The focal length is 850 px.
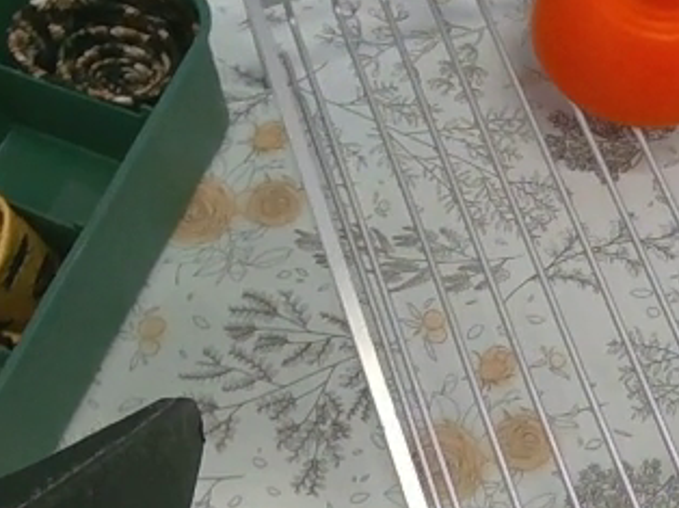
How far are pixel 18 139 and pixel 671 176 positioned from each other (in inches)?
13.59

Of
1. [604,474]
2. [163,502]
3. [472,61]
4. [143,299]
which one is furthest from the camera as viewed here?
[472,61]

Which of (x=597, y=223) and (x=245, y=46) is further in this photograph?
(x=245, y=46)

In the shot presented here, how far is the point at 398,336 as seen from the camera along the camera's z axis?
1.357 feet

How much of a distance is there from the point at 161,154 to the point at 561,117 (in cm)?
20.8

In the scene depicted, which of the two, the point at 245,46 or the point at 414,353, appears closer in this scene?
the point at 414,353

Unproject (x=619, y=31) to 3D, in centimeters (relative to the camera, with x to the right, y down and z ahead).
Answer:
(12.4, -9.9, 37.0)

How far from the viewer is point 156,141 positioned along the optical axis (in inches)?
15.24

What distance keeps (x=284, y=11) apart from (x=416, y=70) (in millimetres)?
84

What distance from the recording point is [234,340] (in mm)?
423

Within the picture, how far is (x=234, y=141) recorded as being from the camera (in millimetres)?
467

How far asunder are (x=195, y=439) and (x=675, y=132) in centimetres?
36.7

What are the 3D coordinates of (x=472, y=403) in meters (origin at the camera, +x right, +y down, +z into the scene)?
(0.064, 0.071, 0.398)

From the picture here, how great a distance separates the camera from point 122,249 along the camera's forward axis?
0.395 meters

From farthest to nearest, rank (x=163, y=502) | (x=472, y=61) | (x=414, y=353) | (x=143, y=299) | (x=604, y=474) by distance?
(x=472, y=61), (x=143, y=299), (x=414, y=353), (x=604, y=474), (x=163, y=502)

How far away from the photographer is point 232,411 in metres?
0.409

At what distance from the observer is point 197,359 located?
1.384 feet

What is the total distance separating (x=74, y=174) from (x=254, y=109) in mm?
99

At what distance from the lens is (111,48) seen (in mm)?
440

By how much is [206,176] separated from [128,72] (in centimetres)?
6.2

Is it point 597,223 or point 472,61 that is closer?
point 597,223

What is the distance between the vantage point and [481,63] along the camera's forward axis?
472 millimetres

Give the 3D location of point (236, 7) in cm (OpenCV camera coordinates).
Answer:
(-5.6, -13.8, 50.1)
